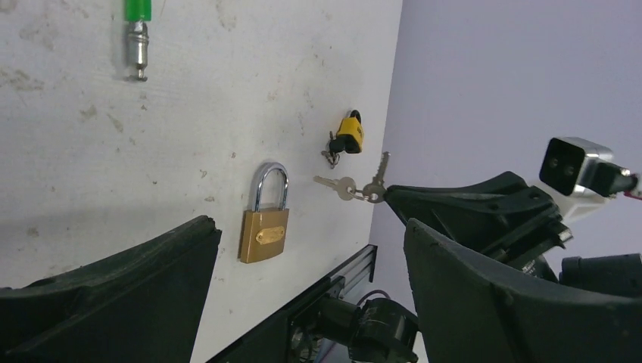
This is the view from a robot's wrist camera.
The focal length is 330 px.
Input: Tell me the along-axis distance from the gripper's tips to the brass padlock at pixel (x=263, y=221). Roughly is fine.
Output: 10 cm or so.
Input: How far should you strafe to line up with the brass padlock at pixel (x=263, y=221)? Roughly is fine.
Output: Best guess: 5 cm left.
